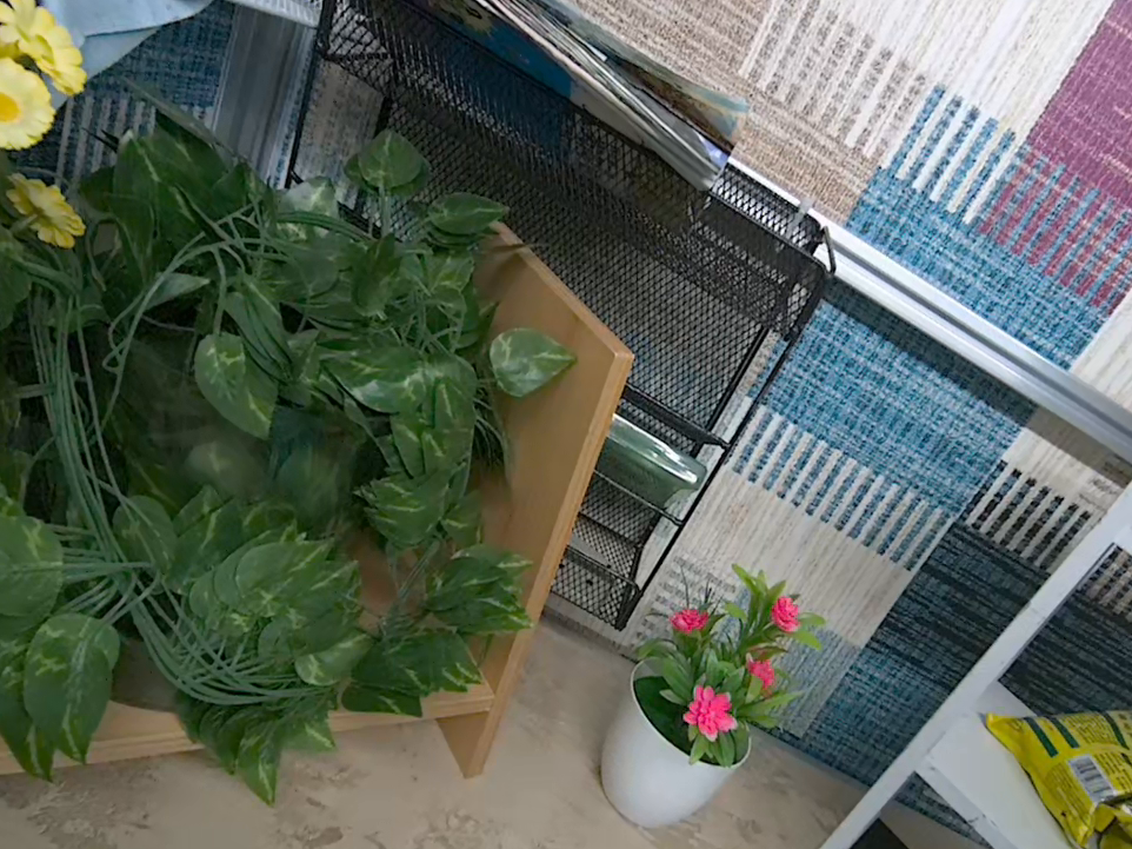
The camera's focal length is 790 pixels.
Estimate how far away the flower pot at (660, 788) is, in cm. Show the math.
Physical size ≈ 8.3 cm
Opposite edges: (611, 729), (709, 800)
Size in the image = √((709 - 611)² + (800 - 729)²) = 121 px
Depth = focal length × physical size / size in the image = 790 × 8.3 / 121 = 54.2 cm
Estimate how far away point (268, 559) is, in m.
0.346
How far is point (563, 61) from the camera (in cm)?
40.7
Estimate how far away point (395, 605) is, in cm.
39.0
